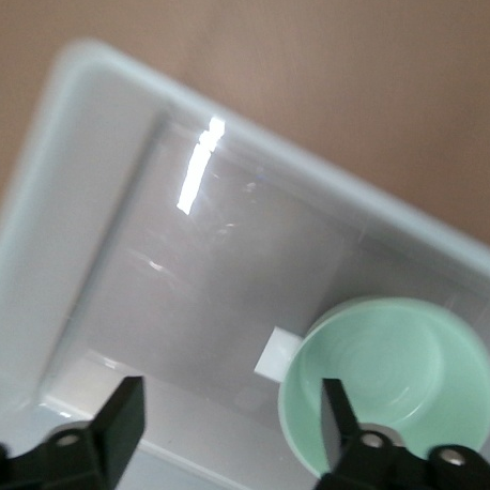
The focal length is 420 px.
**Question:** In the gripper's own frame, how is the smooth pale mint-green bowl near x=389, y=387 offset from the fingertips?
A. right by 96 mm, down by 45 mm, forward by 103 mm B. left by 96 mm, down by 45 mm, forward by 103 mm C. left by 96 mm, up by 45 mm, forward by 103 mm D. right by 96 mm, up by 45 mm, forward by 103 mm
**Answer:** A

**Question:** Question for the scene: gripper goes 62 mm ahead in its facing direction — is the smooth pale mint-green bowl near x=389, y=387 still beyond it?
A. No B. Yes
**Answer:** B

